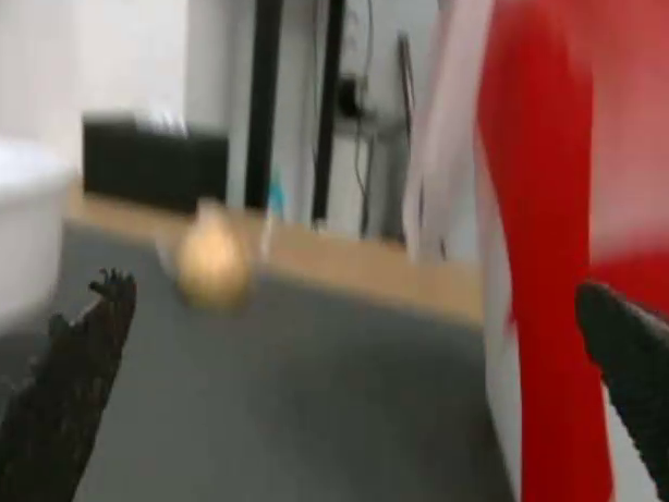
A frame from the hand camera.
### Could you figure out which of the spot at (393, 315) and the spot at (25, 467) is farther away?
the spot at (393, 315)

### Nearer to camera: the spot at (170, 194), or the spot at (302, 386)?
the spot at (302, 386)

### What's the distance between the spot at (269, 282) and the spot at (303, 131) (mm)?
around 981 mm

